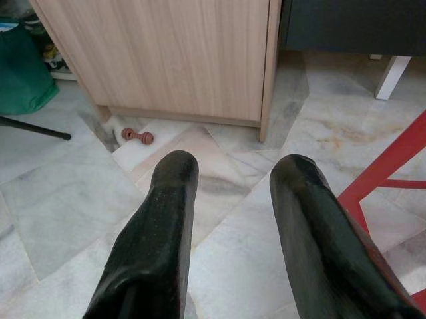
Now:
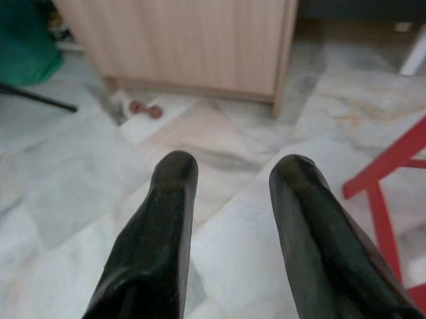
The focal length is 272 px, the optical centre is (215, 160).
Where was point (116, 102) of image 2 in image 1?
[109, 129]
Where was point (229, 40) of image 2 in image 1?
[216, 72]
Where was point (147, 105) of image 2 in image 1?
[139, 131]
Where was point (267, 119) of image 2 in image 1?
[255, 143]
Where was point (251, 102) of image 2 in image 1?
[239, 127]
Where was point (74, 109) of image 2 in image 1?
[68, 137]
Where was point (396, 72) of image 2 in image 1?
[373, 96]
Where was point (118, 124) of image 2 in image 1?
[111, 150]
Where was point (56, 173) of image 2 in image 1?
[49, 200]
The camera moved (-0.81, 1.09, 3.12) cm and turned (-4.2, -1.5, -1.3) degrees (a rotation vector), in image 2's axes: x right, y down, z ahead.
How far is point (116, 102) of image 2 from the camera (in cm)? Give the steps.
In image 1: (109, 129)
Lens distortion: small
Without the rotation = (109, 129) rotated by (4.2, 1.5, 1.3) degrees = (117, 107)
Disparity in y = 107 − 102 = 5 px, too small to triangulate
Estimated depth ≈ 92.8 cm
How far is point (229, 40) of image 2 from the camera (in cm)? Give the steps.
In image 1: (216, 72)
Lens distortion: small
Without the rotation = (216, 72) rotated by (4.2, 1.5, 1.3) degrees = (226, 49)
Disparity in y = 49 − 40 = 9 px, too small to triangulate
Estimated depth ≈ 64.4 cm
